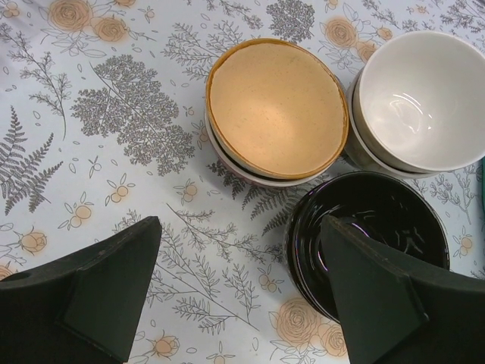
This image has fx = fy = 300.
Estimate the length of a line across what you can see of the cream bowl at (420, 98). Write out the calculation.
Real size ≈ 11.7 cm
Edges: (415, 32), (415, 177)
Apparent size = 177 - 32 = 145 px
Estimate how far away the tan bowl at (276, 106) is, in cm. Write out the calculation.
Real size ≈ 11.4 cm
Edges: (276, 39), (276, 186)
Apparent size = 186 - 39 = 147 px
Distance = focal length * real size / apparent size = 300 * 11.4 / 147 = 23.3 cm
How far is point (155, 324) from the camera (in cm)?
24.7
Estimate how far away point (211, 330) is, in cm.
25.3
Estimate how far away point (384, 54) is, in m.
0.24
